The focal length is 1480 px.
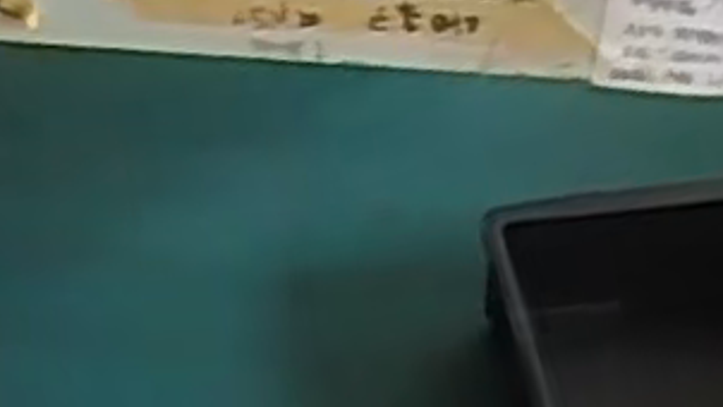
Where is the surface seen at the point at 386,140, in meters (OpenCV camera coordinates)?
(0.015, -0.038, 0.895)

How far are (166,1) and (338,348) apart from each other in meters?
0.504

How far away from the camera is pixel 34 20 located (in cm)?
40.6

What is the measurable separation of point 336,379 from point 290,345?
3.3 centimetres

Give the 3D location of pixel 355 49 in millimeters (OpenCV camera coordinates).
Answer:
(-2, -42, 402)

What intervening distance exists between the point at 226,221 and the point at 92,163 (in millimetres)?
87

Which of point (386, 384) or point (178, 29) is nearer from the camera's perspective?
point (178, 29)

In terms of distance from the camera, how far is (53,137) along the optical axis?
0.880 m

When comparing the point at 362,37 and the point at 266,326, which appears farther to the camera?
the point at 266,326

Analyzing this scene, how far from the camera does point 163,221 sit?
2.875 ft

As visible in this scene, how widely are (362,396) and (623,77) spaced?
0.503 m

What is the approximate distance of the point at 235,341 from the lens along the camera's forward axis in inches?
34.10

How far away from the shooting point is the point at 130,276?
86.6 cm

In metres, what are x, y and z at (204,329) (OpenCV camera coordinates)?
(-0.091, 0.073, 0.865)

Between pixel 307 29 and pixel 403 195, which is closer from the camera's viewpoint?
pixel 307 29

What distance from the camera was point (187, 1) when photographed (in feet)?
1.295

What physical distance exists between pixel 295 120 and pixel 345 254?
0.086 m

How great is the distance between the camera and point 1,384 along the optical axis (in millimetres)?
832

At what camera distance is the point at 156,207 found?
2.877ft

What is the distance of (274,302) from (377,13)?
19.68 inches

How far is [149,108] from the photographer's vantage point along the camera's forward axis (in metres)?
0.886
